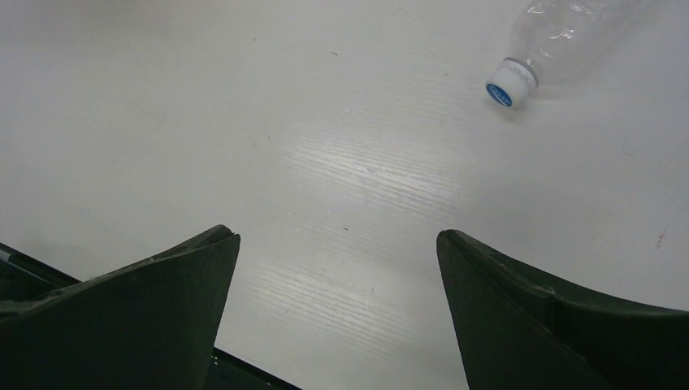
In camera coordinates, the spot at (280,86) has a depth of 0.349 m.
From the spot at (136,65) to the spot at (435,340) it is 0.426 m.
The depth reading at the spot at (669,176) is 0.260 m.
